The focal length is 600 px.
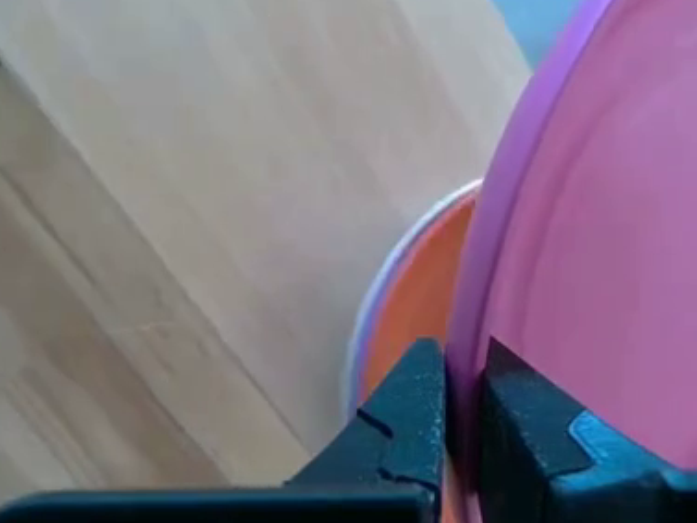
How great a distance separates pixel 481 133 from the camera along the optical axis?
0.282 metres

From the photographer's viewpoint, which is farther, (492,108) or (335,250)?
(492,108)

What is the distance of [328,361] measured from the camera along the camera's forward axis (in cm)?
25.4

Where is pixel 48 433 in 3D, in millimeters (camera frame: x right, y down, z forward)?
(-168, 97, 352)

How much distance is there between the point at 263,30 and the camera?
24.8cm

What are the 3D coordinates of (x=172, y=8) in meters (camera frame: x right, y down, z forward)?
(-0.067, -0.098, 0.236)

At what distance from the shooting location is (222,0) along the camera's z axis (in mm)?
242

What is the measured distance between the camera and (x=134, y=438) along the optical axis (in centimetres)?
36.7

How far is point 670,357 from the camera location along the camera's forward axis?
14.5cm

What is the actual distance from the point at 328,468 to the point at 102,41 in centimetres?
21.4

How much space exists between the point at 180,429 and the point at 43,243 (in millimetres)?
136

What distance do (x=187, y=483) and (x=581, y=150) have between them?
337 mm

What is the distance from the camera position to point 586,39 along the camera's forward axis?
8.6 centimetres

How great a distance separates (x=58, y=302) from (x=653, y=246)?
1.064ft

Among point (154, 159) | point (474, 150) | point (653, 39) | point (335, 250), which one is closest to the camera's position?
point (653, 39)

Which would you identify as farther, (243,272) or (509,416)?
(243,272)

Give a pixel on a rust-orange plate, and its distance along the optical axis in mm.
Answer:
(405, 315), 221 mm

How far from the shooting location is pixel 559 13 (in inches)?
60.78
